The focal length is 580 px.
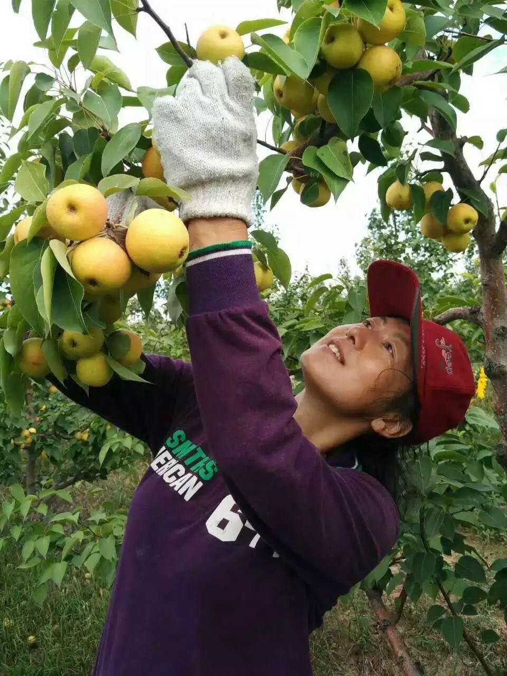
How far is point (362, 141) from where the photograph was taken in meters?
1.40

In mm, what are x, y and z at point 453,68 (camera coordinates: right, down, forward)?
(442, -595, 1280)

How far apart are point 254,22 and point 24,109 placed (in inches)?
18.6

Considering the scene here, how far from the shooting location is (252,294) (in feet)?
3.26

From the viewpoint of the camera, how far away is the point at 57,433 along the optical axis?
410 cm

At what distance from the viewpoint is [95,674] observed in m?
1.45

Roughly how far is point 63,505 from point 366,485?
4.31m

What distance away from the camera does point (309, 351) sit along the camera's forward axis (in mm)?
1441

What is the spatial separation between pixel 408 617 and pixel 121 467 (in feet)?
7.28

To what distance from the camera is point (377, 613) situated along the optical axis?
2.34m

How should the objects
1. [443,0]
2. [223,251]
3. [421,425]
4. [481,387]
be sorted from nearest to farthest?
[223,251] < [443,0] < [421,425] < [481,387]

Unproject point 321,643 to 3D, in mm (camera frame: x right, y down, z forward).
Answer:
(365, 1631, 3092)

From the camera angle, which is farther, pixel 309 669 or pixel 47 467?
pixel 47 467

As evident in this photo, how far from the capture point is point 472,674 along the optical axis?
2.73 m

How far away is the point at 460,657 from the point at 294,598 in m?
2.18

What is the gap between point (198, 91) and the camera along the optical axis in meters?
0.96

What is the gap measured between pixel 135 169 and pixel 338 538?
788mm

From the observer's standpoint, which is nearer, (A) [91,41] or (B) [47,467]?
(A) [91,41]

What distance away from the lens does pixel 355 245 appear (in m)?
11.1

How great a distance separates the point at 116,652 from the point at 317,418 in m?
0.68

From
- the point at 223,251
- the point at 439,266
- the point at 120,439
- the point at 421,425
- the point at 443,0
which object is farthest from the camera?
the point at 439,266

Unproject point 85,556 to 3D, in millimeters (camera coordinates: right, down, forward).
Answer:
(-677, 881, 2332)

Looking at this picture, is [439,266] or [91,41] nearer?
[91,41]
